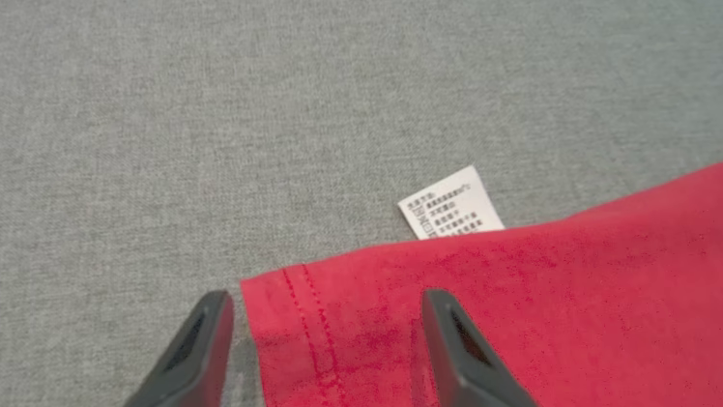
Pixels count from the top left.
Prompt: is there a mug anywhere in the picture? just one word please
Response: no

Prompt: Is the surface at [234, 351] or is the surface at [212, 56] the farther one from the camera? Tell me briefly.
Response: That's the surface at [212, 56].

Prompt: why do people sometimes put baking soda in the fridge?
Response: to soak up bad smells

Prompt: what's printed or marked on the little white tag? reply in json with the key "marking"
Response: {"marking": "rows of small dark printed characters"}

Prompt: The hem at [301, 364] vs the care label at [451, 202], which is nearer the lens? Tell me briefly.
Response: The hem is closer to the camera.

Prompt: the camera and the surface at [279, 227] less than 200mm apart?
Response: yes

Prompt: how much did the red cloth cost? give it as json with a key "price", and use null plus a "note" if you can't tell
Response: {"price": null, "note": "can't tell the price from the photo"}

